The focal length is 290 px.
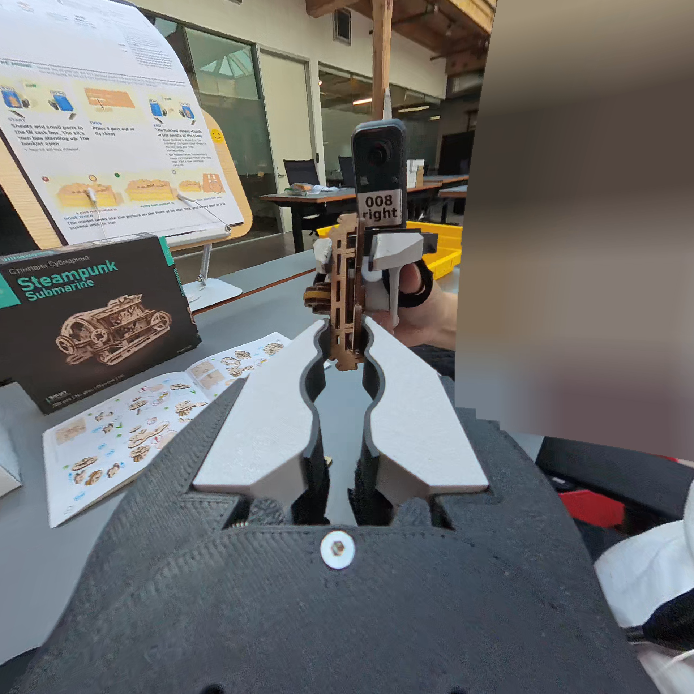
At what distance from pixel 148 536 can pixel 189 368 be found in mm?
396

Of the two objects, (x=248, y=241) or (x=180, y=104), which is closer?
(x=180, y=104)

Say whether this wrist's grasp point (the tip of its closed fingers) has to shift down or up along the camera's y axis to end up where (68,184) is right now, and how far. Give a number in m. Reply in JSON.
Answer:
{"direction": "up", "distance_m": 0.219}

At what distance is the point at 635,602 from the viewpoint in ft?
0.666

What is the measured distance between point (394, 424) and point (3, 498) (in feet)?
1.261

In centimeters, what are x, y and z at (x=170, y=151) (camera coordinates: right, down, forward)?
(-30.5, -33.7, 50.3)

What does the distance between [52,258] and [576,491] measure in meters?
1.075

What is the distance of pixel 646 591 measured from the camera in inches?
8.02

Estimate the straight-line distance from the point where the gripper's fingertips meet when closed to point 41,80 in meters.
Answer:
0.597

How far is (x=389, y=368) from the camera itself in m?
0.098

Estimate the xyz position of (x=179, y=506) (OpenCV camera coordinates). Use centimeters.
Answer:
(-3.5, 3.3, 6.1)

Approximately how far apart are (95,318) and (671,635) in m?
0.563

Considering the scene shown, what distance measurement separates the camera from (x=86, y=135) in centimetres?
42.9

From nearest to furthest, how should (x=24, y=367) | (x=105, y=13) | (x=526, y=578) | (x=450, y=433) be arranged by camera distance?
(x=526, y=578) → (x=450, y=433) → (x=24, y=367) → (x=105, y=13)

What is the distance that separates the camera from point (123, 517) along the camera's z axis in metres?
0.059

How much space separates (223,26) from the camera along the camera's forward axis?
3.498 m

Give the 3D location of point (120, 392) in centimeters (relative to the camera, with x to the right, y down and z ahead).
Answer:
(-29.4, 5.9, 37.8)

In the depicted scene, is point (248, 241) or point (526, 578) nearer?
point (526, 578)

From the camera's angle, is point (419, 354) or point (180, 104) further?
point (180, 104)

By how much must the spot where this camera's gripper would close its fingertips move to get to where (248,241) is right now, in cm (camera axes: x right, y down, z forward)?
(-153.3, -163.2, 438.1)

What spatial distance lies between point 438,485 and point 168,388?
386 millimetres

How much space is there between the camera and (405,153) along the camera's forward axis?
0.769 feet

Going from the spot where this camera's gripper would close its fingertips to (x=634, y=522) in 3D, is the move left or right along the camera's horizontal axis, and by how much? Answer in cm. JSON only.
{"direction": "right", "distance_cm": 39.5}

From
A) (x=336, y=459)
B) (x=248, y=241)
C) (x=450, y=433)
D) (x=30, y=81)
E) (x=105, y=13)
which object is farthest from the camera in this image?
(x=248, y=241)

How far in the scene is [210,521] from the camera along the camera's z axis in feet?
0.190

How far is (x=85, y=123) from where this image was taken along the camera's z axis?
429mm

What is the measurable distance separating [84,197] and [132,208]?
0.188 ft
